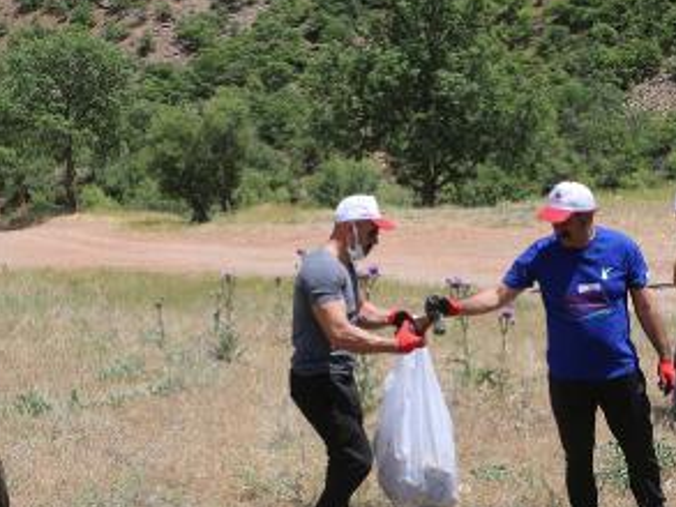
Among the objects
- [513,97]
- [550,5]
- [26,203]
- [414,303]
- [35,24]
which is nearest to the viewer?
[414,303]

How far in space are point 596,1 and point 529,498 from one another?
140 feet

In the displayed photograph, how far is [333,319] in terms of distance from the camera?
14.7 ft

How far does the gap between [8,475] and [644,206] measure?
720 inches

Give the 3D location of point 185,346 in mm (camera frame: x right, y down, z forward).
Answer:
(-1455, 896, 10340)

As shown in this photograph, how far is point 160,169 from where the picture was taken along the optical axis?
28912 mm

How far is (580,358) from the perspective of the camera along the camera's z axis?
4.78m

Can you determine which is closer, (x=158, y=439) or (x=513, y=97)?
(x=158, y=439)

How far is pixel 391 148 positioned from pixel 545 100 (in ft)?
14.0

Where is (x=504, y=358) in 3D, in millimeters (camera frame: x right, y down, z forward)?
(1339, 846, 8656)

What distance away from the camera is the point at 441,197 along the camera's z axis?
3070 centimetres

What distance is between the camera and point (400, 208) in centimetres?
2643

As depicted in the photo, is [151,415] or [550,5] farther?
[550,5]

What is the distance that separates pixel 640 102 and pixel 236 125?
698 inches

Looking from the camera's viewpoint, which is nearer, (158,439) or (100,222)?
(158,439)

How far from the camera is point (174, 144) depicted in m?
28.3

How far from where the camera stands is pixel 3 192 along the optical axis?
3922 cm

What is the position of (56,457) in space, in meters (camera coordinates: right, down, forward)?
(-1.74, 1.26, 6.69)

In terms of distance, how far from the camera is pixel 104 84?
105ft

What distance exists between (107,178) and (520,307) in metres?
27.1

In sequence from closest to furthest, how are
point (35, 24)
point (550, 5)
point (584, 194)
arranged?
point (584, 194) → point (550, 5) → point (35, 24)

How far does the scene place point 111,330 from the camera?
452 inches

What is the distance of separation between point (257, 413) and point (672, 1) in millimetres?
40811
